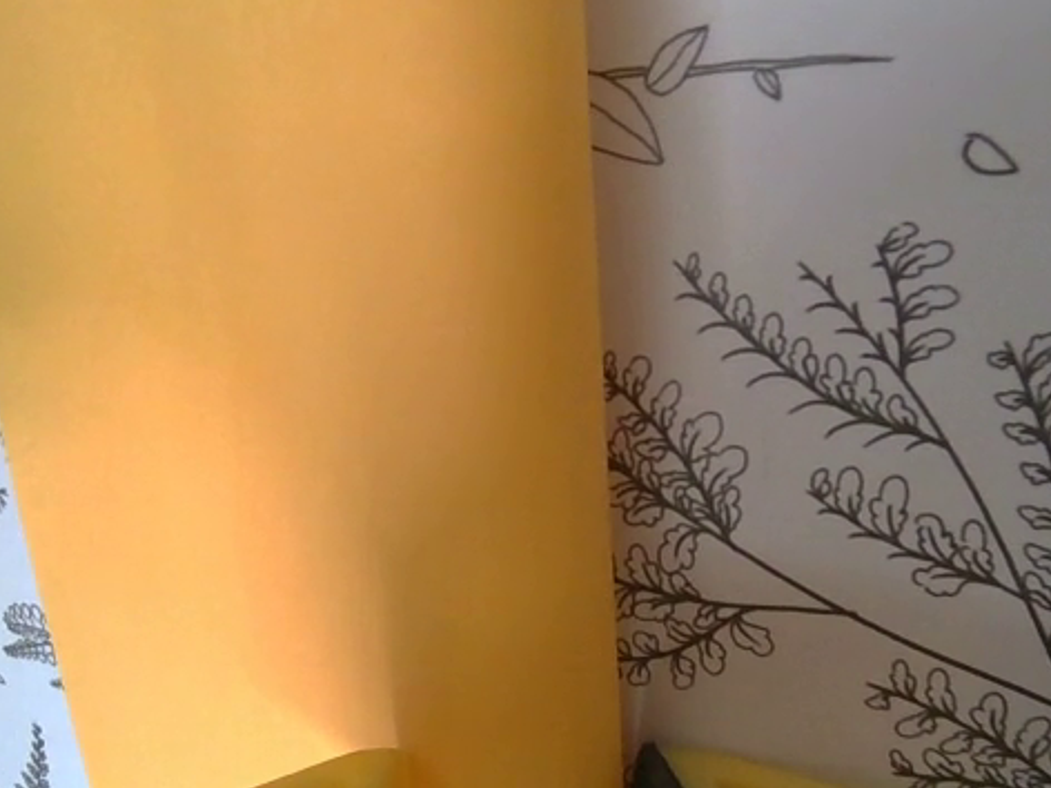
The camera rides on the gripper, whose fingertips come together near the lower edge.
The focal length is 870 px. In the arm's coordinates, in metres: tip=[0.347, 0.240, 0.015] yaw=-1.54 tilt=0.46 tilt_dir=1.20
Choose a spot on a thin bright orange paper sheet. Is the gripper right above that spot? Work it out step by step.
Thin bright orange paper sheet: at (266, 165)
Where the gripper would land: (534, 784)
Error right in the image ≈ -0.024 m
Error up in the image ≈ 0.064 m
Image right, in the arm's axes = (cos(yaw), sin(yaw)) = (cos(-1.54), sin(-1.54)) = (0.031, -1.000)
Image up, in the arm's axes = (-sin(yaw), cos(yaw)) = (1.000, 0.031)
Move = error right * image right + error up * image up = -0.024 * (0.031, -1.000) + 0.064 * (1.000, 0.031) = (0.063, 0.026) m
New position = tip + move = (0.347, 0.240) + (0.063, 0.026) = (0.410, 0.266) m
Distance to move = sqrt(0.063^2 + 0.026^2) = 0.068 m
Lined up (within 0.02 m)? 0.068 >= 0.02, so no
